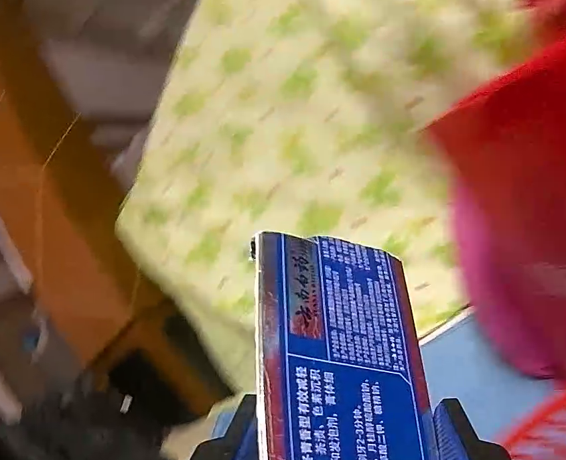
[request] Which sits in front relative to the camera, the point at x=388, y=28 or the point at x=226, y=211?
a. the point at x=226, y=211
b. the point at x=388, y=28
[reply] b
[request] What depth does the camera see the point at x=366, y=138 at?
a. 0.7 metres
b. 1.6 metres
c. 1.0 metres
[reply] c
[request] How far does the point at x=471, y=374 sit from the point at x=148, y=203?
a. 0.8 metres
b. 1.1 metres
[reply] b
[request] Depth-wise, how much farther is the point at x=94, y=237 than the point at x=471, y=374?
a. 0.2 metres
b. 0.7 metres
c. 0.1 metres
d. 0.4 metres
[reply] b
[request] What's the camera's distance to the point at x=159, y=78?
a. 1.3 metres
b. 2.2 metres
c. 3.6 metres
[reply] c
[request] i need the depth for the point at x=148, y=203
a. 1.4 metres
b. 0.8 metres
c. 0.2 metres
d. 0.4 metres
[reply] a
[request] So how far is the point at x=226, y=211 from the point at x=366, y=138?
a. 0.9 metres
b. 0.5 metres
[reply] b
